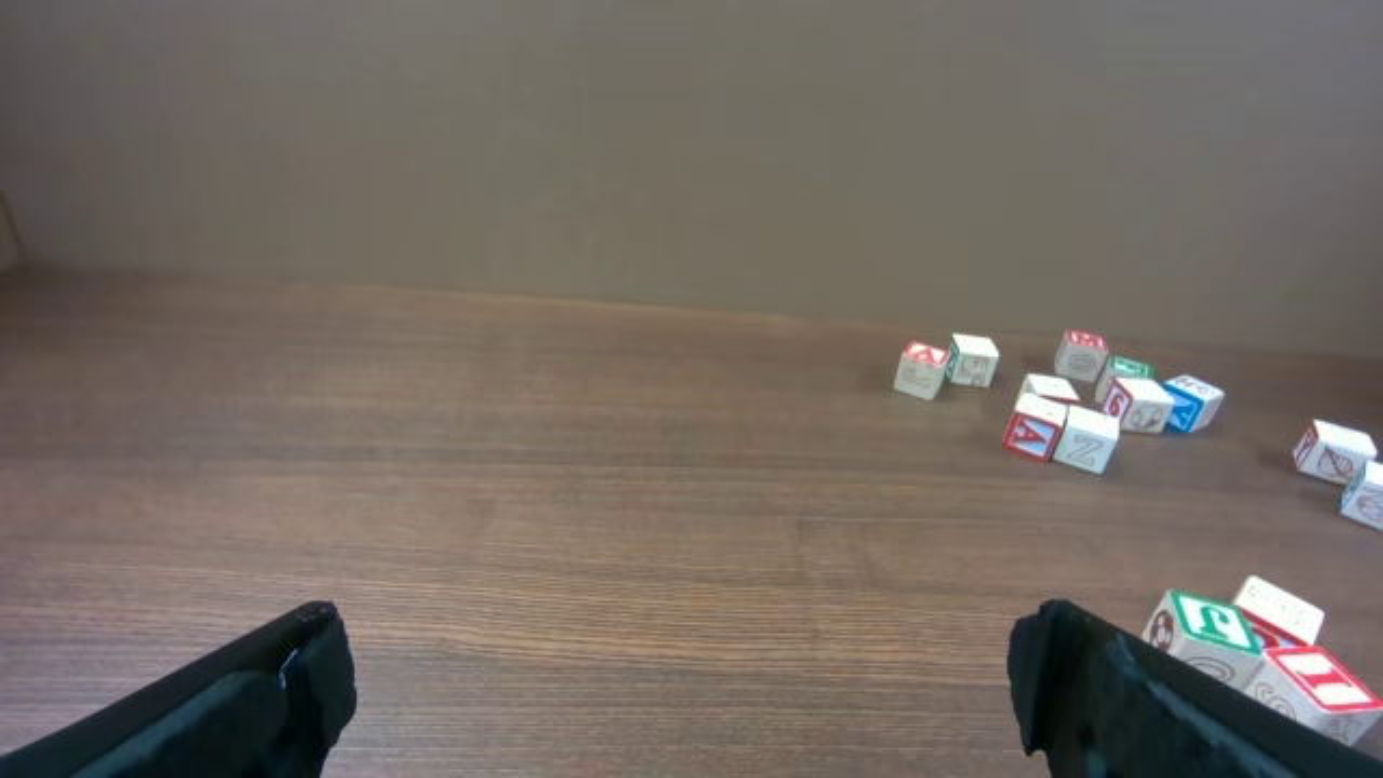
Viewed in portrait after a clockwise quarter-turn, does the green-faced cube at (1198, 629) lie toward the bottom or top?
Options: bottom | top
bottom
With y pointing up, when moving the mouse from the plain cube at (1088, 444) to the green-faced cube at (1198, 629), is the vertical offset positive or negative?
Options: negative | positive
negative
